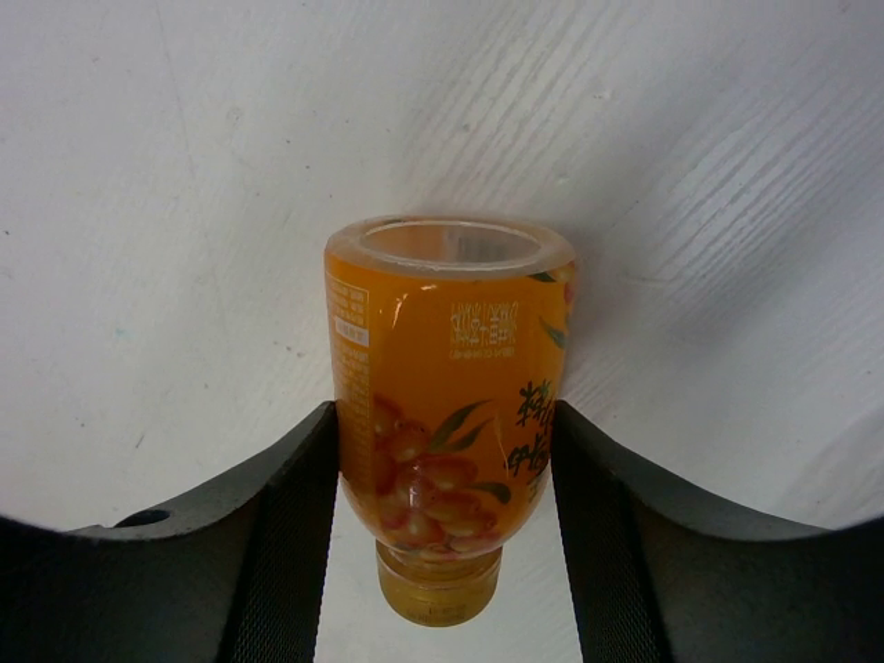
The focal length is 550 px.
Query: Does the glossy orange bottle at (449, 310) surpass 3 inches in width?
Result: No
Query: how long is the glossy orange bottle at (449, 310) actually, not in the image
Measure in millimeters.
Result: Somewhere around 113 millimeters.
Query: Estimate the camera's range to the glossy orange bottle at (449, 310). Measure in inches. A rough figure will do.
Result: Estimated at 4 inches.
